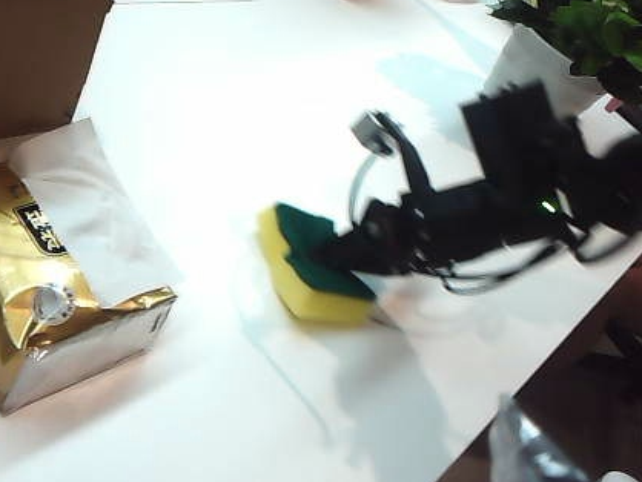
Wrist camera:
**left or right of the gripper, the tissue pack?**
left

**how far till the fingertips are even with the sponge**
~345 millimeters

**Is the sponge further left than the gripper is? (Y/N)**
N

